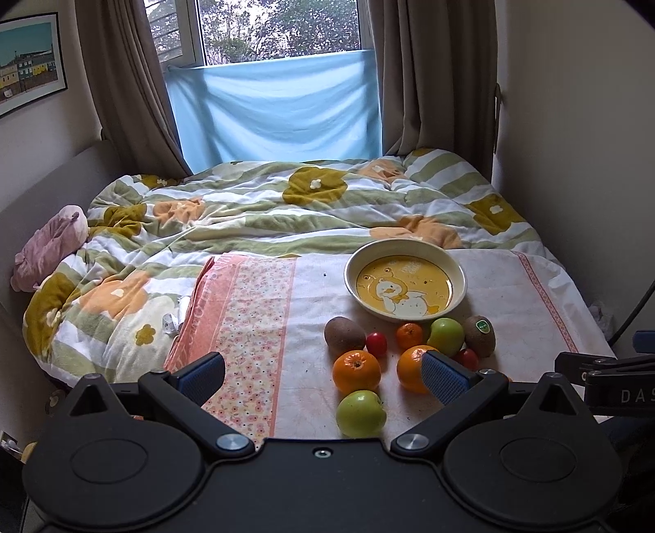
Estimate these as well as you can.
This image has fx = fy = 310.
### I'm trying to figure out if the surface at (83,269) or the surface at (213,201) is closer to the camera. Which?
the surface at (83,269)

### The surface at (141,299) or the surface at (308,86): which one is farther away from the camera?
the surface at (308,86)

### The surface at (272,271) is how far from the camera?
57.1 centimeters

### What's the camera depth reading for the surface at (384,153)?
150.0 centimeters

### distance camera the surface at (277,114)
149.8 centimeters

